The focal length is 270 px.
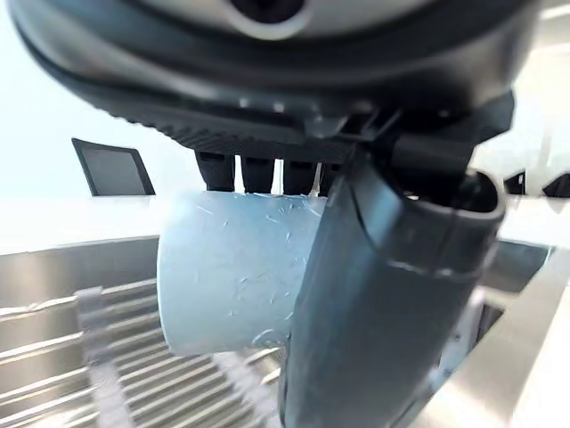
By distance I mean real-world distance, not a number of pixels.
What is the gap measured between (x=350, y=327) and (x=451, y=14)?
0.061 m

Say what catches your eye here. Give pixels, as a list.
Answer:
- cup (232, 267)

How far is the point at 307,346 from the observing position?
0.073 metres

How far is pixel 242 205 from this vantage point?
99 millimetres

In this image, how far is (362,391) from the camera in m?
0.072

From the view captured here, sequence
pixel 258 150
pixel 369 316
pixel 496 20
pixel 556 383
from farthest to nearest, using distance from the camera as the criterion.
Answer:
1. pixel 556 383
2. pixel 258 150
3. pixel 369 316
4. pixel 496 20

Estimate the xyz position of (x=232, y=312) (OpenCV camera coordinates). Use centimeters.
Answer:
(-2.2, 3.0, 9.1)

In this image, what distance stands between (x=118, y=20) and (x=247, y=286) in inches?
2.87

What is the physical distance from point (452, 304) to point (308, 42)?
0.059 meters

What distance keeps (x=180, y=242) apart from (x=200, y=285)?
1.6cm

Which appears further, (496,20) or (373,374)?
(373,374)

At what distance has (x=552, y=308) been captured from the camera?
15.7cm

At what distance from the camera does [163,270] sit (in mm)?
87

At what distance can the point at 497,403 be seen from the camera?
0.336 ft

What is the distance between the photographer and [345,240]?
0.061 meters

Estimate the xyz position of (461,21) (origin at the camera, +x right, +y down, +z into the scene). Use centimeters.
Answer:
(2.5, -3.1, 4.0)

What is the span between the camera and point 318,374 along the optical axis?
0.073m

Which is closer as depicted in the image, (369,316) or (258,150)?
(369,316)
